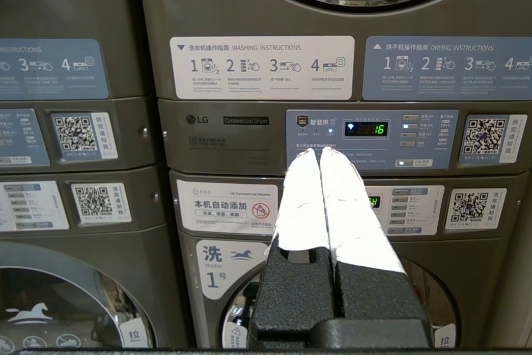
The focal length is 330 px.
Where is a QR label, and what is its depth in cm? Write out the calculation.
Position in the image: (101, 197)
Endpoints: (76, 204), (128, 202)
Span in the image = sqrt((128 - 76)^2 + (204 - 202)^2) = 52 px
Physical span: about 9.8 cm
Depth = focal length * physical span / span in the image = 330 * 9.8 / 52 = 62.2 cm
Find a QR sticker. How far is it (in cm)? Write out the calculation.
Position in the image: (485, 129)
Endpoints: (464, 136), (502, 136)
Span in the image = 502 - 464 = 38 px
Physical span: about 6.7 cm
Depth = focal length * physical span / span in the image = 330 * 6.7 / 38 = 58.2 cm
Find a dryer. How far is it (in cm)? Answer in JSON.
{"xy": [447, 216], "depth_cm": 61.7}
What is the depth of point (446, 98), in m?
0.526
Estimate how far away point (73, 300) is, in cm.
73.0
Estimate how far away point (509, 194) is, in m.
0.612
